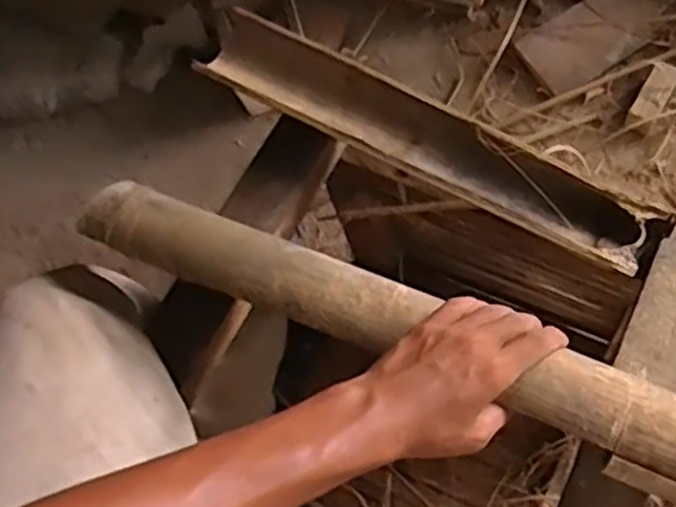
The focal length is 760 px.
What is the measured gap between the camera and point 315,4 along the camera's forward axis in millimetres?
1308

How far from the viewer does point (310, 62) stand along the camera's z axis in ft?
2.279

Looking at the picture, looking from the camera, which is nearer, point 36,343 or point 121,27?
point 36,343

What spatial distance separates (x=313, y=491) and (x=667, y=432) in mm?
231

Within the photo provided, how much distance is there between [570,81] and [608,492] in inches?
31.70

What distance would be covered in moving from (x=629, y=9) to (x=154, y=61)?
0.785 m

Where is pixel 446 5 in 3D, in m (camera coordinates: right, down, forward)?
(0.185, -0.422, 1.271)

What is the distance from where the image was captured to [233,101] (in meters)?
1.267

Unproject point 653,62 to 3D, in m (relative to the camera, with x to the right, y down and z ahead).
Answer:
(0.500, -0.304, 1.143)

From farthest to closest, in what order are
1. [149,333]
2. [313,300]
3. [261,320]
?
[261,320] > [149,333] > [313,300]

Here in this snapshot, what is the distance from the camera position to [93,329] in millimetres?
604

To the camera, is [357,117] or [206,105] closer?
[357,117]

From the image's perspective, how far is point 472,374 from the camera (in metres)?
0.473

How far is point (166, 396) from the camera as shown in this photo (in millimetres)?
594

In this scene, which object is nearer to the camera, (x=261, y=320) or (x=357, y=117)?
(x=357, y=117)

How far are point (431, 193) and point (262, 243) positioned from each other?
179 millimetres

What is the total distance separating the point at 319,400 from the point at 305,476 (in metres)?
0.049

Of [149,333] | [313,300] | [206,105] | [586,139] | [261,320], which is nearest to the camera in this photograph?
[313,300]

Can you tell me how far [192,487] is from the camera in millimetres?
407

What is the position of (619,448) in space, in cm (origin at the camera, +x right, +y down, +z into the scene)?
(18.4, 12.8, 47.6)

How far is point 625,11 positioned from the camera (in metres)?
1.182

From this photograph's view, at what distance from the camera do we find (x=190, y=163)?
4.212 feet

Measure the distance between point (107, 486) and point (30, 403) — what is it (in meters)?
0.168
